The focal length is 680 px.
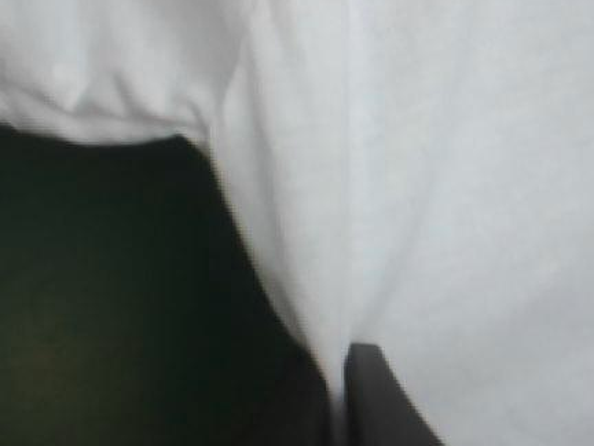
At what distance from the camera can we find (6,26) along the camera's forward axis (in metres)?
0.15

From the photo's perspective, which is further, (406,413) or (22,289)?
(22,289)

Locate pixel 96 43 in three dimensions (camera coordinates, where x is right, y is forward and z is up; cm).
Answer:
(-4.3, 15.0, 3.9)

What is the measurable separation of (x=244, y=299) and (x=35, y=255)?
0.166ft

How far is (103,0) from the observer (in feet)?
0.49

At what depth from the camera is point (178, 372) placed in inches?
6.66

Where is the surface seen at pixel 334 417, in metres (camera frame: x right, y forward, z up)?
(0.006, 0.107, -0.030)

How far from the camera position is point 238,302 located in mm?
166

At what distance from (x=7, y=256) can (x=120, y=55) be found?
0.06 metres

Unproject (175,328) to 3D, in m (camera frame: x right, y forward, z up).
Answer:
(-0.029, 0.168, -0.026)

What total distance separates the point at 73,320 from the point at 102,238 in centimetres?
2.1

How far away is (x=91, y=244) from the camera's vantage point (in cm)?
16.6

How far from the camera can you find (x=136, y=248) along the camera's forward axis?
0.17 metres

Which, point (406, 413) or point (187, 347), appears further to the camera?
point (187, 347)

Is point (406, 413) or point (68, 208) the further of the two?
point (68, 208)

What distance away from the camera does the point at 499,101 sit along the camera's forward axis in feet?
0.52

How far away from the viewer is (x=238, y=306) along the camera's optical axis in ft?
0.55

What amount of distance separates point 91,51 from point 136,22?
1.2 cm

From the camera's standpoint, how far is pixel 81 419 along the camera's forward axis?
172 millimetres

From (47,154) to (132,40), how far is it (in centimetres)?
3.5

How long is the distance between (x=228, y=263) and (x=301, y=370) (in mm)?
65
